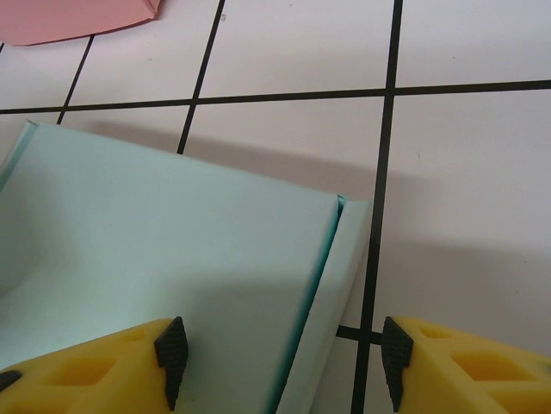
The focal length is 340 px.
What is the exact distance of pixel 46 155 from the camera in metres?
0.140

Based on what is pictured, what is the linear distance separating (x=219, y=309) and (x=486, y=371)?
0.214 ft

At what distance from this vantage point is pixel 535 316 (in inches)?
4.14

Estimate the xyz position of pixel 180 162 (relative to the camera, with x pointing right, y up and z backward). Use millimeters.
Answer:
(-33, 17, -118)

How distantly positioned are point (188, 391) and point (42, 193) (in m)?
0.097

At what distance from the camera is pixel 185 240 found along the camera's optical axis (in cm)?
10.6

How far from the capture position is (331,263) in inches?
3.69

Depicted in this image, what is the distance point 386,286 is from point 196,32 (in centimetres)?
17.5

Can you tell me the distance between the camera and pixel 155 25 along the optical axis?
0.700 feet

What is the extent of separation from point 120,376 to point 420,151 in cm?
12.4

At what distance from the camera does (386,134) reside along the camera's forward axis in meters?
0.140

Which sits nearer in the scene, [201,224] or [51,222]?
[201,224]

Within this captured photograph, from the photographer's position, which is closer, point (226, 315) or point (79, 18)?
point (226, 315)

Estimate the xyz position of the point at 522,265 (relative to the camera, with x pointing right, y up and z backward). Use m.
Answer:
(0.081, -0.018, -0.110)

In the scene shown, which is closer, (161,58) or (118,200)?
(118,200)

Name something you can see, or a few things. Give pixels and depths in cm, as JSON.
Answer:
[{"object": "box", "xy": [172, 233], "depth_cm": 10.8}]

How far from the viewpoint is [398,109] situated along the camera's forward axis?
0.465ft

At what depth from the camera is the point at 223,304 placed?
96mm
